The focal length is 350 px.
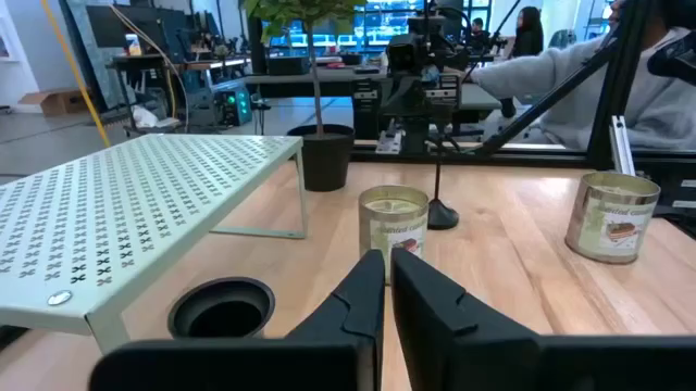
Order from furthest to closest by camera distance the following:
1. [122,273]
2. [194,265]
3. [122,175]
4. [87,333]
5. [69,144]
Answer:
[69,144], [194,265], [122,175], [122,273], [87,333]

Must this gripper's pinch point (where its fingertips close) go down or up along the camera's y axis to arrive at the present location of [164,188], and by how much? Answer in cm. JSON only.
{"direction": "up", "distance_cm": 2.9}

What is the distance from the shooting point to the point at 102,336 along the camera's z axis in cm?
16.4

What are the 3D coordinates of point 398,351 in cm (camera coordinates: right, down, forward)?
(4.2, 13.2, 30.5)

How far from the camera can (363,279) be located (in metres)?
0.082

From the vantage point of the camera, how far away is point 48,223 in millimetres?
242

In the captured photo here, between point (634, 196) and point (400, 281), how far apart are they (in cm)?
40.8

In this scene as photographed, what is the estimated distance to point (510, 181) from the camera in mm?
653

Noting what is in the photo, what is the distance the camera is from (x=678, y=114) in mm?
721

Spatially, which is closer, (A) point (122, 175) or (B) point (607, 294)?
(A) point (122, 175)

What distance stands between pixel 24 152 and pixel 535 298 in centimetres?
433.5

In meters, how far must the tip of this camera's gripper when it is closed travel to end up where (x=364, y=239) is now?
0.271

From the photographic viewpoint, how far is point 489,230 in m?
0.490

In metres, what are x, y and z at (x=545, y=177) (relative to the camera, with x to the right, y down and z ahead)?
(0.370, -0.042, 0.666)

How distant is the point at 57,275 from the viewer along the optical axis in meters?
0.185

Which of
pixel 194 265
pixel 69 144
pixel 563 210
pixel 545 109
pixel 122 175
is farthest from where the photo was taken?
pixel 69 144

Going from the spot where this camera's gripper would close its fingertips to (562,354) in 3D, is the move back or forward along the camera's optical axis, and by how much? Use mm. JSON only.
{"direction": "back", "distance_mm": 75}

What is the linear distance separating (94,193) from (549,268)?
0.466 metres

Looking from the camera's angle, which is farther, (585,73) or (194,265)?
(585,73)

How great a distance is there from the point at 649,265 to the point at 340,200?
419mm

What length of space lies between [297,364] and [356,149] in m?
0.788

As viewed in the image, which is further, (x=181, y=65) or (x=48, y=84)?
(x=48, y=84)

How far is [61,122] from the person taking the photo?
14.015 ft

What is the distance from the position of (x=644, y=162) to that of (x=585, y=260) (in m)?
0.414

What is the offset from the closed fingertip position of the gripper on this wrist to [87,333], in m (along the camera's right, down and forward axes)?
(-0.132, 0.043, 0.051)

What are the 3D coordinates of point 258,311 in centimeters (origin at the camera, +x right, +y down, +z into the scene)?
(-3.1, 3.8, 11.8)

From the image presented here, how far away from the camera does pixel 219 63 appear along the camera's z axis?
3.919 meters
